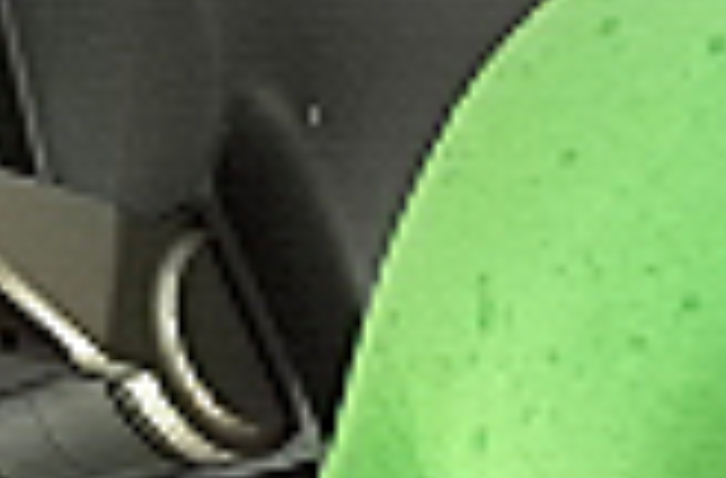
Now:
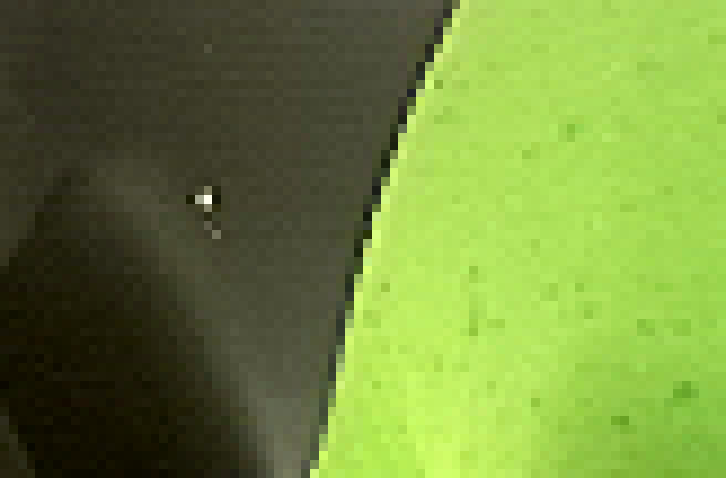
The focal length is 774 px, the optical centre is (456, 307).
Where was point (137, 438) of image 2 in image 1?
[282, 237]
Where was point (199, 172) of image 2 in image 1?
[311, 102]
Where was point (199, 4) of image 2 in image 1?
[312, 11]
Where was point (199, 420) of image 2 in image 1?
[311, 230]
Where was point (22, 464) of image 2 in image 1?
[234, 244]
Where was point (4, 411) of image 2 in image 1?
[225, 219]
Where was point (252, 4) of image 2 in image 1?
[340, 14]
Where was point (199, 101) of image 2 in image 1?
[312, 64]
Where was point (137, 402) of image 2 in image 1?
[282, 220]
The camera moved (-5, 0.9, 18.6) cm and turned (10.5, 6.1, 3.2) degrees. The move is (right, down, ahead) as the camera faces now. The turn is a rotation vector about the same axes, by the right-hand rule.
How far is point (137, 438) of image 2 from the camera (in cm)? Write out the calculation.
Same point in image 1: (282, 237)
Lens distortion: small
Without the rotation = (282, 237) rotated by (-10.5, -6.1, -3.2) degrees = (193, 392)
Shift in x = 193 − 137 = 56 px
Pixels from centre = 193 − 456 = -263 px
Depth = (focal length × move right − pixels from centre × move ahead) / shift = (774 × (-5) − (-263) × 18.6) / 56 = (-3870 − (-4891.8)) / 56 = 1021.8 / 56 = 18.2 cm
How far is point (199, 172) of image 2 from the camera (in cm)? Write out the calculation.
Same point in image 1: (311, 102)
Lens distortion: small
Without the rotation = (311, 102) rotated by (-10.5, -6.1, -3.2) degrees = (222, 256)
Shift in y = 256 − 172 = 84 px
Pixels from centre = 256 − 307 = -51 px
Depth = (focal length × move down − pixels from centre × move ahead) / shift = (774 × 0.9 − (-51) × 18.6) / 84 = (696.6 − (-948.6)) / 84 = 1645.2 / 84 = 19.6 cm
